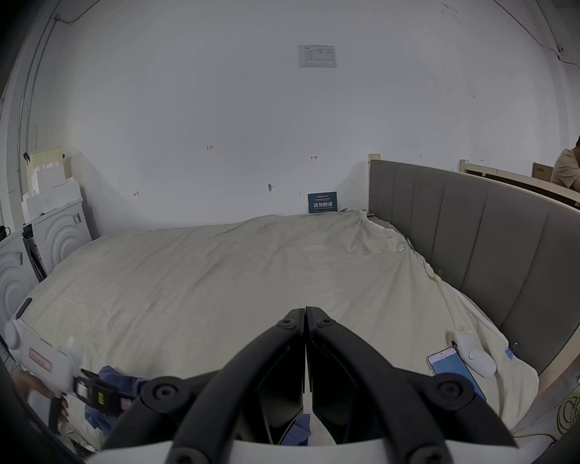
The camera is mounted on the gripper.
**Give me the depth of the spot at [441, 112].**
About 95.0 cm from the camera.

**What's the camera depth reading for the spot at [435, 190]?**
48.0 cm or so.

**What's the camera's distance to the spot at [339, 224]?**
Looks like 93.8 cm.

**How far are the spot at [426, 262] and the spot at [437, 225] from each other?**
approx 13.9 cm

